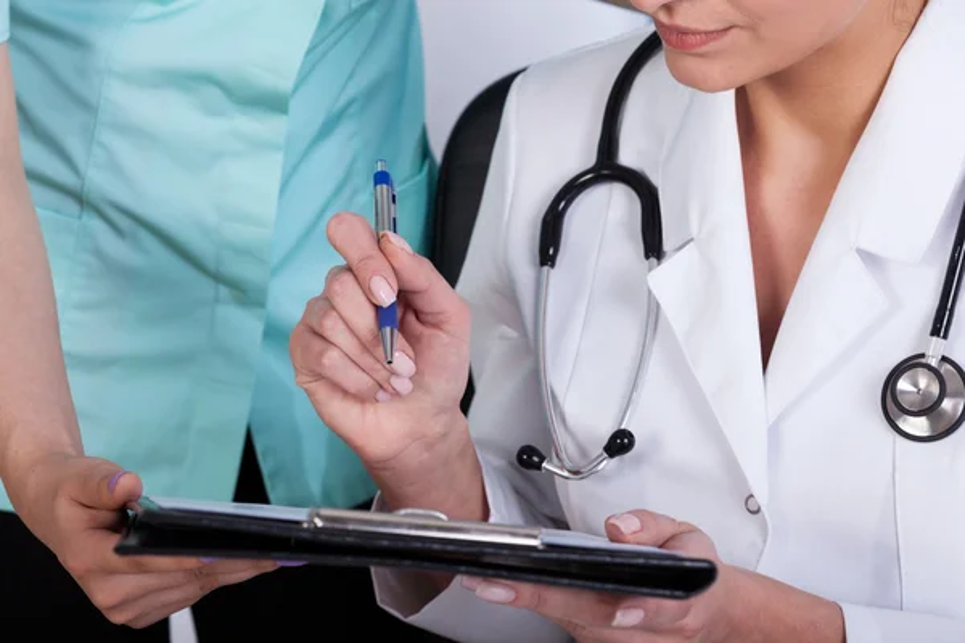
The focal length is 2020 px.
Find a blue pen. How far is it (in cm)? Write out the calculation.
Pixel: (380, 227)
Edges: (383, 161), (390, 362)
Apparent span = sqrt((390 - 383)^2 + (362 - 161)^2) = 201 px
Physical span: about 11.0 cm
Depth = focal length * physical span / apparent span = 2020 * 11.0 / 201 = 110.5 cm
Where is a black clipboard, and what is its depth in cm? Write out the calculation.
Pixel: (409, 547)
Edges: (129, 518), (713, 571)
Apparent span = sqrt((713 - 129)^2 + (571 - 518)^2) = 586 px
Physical span: about 26.1 cm
Depth = focal length * physical span / apparent span = 2020 * 26.1 / 586 = 90.0 cm
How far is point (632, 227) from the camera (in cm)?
126.7
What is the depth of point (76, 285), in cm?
131.2
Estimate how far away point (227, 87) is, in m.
1.272
